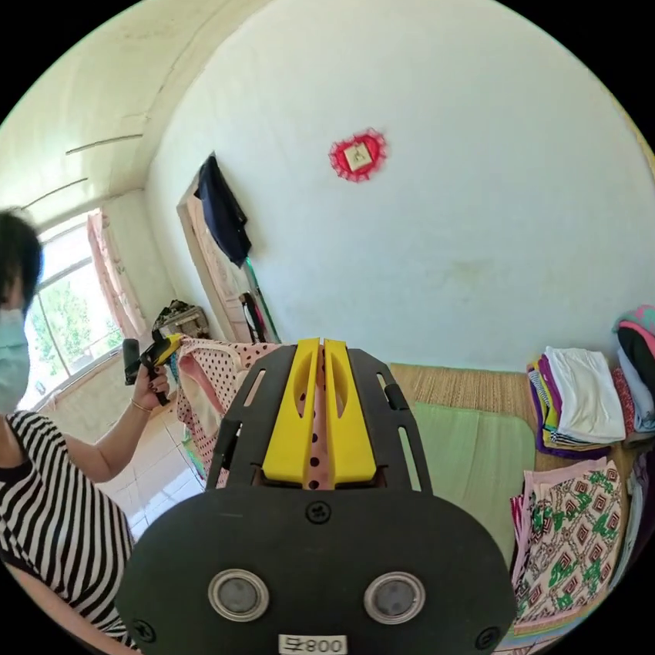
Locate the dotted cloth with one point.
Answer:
[319,451]

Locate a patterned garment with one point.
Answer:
(563,525)

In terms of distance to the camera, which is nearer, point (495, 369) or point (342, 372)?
point (342, 372)

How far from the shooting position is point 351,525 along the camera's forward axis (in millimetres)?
38

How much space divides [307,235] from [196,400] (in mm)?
1102

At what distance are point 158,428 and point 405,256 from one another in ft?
11.003

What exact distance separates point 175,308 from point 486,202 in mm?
2918

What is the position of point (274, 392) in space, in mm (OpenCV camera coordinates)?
(-21, 25, 80)

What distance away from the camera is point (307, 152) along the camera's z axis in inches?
35.45

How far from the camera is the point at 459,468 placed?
519mm

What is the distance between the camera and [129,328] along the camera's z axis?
6.731ft

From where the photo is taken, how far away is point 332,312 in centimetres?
126.3

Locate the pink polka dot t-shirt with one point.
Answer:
(213, 371)

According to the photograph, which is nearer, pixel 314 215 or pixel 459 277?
pixel 459 277

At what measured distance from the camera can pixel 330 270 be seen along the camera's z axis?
115.0cm

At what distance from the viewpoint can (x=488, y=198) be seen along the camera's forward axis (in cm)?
60.5

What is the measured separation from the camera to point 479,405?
0.710 m

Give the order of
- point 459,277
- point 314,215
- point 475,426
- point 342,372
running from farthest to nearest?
point 314,215 > point 459,277 > point 475,426 > point 342,372

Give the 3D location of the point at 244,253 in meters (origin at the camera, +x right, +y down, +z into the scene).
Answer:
(-0.578, -0.527, 1.407)

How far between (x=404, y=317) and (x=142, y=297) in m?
3.103
